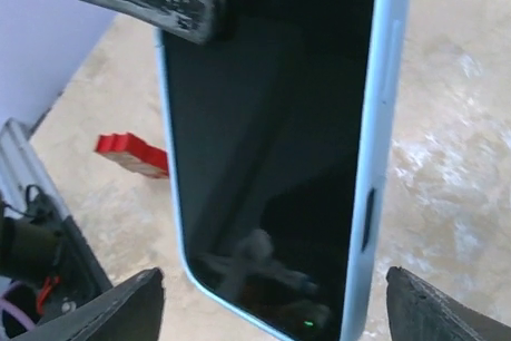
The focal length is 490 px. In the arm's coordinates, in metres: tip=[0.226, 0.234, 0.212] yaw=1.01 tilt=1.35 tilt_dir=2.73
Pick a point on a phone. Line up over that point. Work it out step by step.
Phone: at (278, 94)
Spot straight below the gripper: (280, 308)
Error right in the picture ≈ 0.027 m
Error up in the picture ≈ 0.039 m
Picture right, in the arm's axes = (cos(yaw), sin(yaw)) = (cos(1.01), sin(1.01)) = (0.532, 0.847)
Picture up, in the arm's axes = (-sin(yaw), cos(yaw)) = (-0.847, 0.532)
Move = error right × picture right + error up × picture up = 0.027 × (0.532, 0.847) + 0.039 × (-0.847, 0.532) = (-0.019, 0.044) m
New position = tip + move = (0.226, 0.234) + (-0.019, 0.044) = (0.207, 0.278) m
Length of the move = √((-0.019)² + 0.044²) = 0.048 m
Already lined up (within 0.02 m)? 0.048 ≥ 0.02, so no
